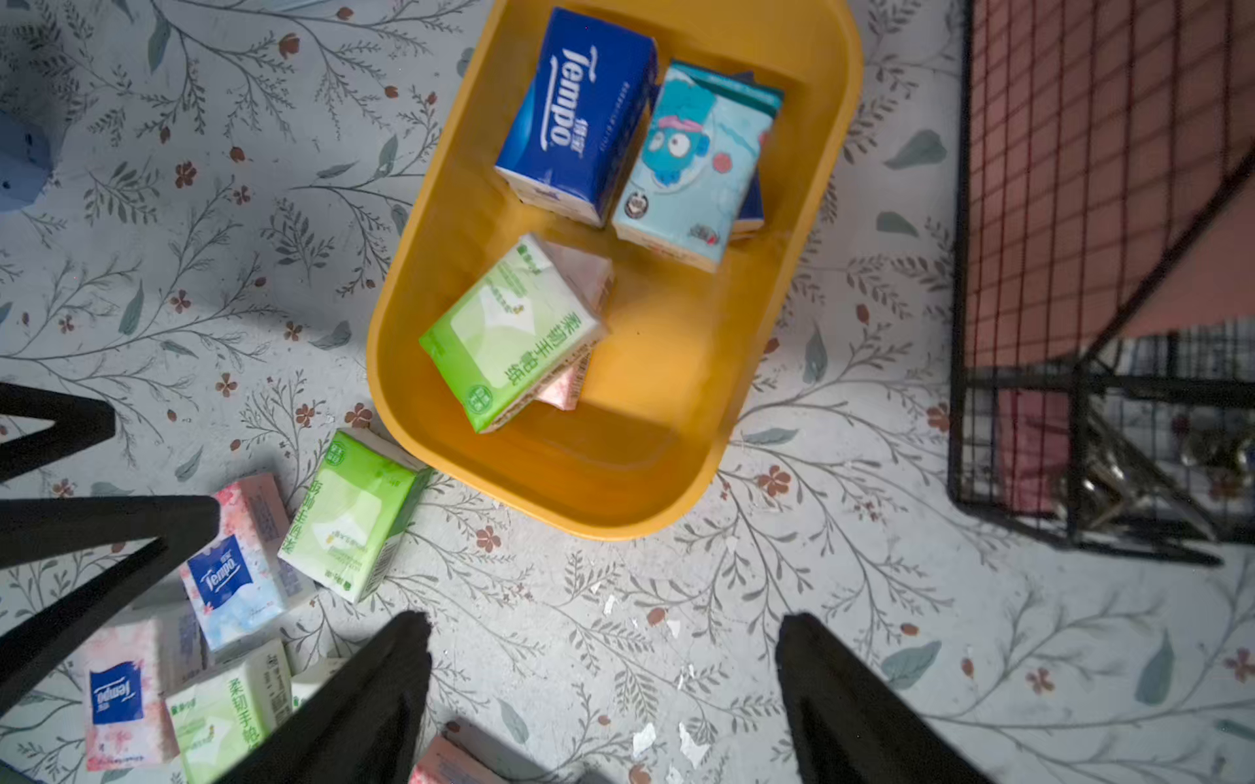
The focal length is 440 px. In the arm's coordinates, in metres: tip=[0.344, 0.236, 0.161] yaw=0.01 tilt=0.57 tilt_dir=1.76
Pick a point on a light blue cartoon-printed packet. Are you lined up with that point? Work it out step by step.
Light blue cartoon-printed packet: at (682, 200)
Where the gripper would land: (635, 538)
Offset right in the image: about 0.021 m
Offset up in the image: about 0.135 m
Image right, in the arm's axes = (cos(yaw), sin(yaw)) = (cos(0.01), sin(0.01)) = (1.000, 0.010)
Image up, in the arm's axes = (-sin(yaw), cos(yaw)) = (-0.010, 1.000)
Move = offset right * image right + offset up * image up = 0.021 * (1.000, 0.010) + 0.135 * (-0.010, 1.000) = (0.020, 0.135) m
New position = tip + move = (0.344, 0.236) + (0.020, 0.135) = (0.364, 0.371) m
Length of the move = sqrt(0.020^2 + 0.135^2) = 0.136 m
Lined up (within 0.02 m)? 0.136 >= 0.02, so no
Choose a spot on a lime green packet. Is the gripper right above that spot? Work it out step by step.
Lime green packet: at (520, 325)
Where the gripper would land: (635, 538)
Offset right in the image: about -0.050 m
Offset up in the image: about 0.085 m
Image right, in the arm's axes = (cos(yaw), sin(yaw)) = (cos(0.01), sin(0.01)) = (1.000, 0.010)
Image up, in the arm's axes = (-sin(yaw), cos(yaw)) = (-0.010, 1.000)
Move = offset right * image right + offset up * image up = -0.050 * (1.000, 0.010) + 0.085 * (-0.010, 1.000) = (-0.051, 0.085) m
New position = tip + move = (0.344, 0.236) + (-0.051, 0.085) = (0.293, 0.321) m
Length of the move = sqrt((-0.051)^2 + 0.085^2) = 0.099 m
Lined up (within 0.02 m)? 0.099 >= 0.02, so no
